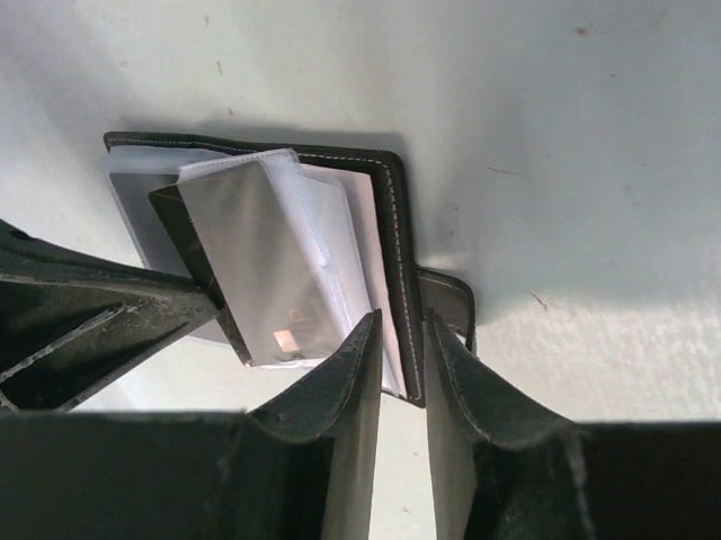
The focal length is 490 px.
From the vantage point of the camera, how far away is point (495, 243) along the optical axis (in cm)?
14.0

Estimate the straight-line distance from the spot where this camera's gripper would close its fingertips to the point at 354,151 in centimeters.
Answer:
5.6

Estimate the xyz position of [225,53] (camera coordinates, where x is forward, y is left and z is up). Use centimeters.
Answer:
(16.7, 4.5, 7.3)

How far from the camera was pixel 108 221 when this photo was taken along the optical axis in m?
0.288

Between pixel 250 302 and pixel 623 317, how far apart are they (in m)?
0.140

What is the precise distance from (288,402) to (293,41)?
4.41 inches

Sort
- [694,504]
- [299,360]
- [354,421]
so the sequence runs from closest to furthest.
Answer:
[694,504] < [354,421] < [299,360]

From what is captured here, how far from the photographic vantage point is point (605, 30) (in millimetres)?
97

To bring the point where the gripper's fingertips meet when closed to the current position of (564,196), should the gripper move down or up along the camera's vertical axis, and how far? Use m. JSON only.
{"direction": "up", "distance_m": 0.036}

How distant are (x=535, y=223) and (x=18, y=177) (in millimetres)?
340

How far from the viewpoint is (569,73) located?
10.5 centimetres

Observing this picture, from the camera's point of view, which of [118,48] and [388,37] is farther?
[118,48]

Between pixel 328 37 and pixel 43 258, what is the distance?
0.142 metres

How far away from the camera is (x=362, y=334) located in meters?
0.121

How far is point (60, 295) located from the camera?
195 millimetres

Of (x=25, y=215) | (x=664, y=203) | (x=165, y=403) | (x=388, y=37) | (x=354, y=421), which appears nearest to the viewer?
(x=354, y=421)

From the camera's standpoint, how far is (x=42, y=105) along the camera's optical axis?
26.3 cm

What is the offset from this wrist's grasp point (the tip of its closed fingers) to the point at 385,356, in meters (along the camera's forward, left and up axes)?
(0.039, 0.003, -0.016)

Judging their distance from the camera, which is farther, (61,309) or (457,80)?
(61,309)

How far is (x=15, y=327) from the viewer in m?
0.195

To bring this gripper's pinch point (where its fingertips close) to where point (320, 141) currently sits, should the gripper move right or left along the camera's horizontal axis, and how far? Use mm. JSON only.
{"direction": "left", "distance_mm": 26}

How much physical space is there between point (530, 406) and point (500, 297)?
2.89 inches

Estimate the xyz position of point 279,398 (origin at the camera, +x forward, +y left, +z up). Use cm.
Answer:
(8.6, 1.4, -2.2)

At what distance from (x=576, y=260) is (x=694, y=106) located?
0.154 feet

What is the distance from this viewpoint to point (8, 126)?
302mm

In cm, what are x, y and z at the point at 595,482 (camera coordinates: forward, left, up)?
(2.9, -1.5, -1.3)

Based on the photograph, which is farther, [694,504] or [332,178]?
[332,178]
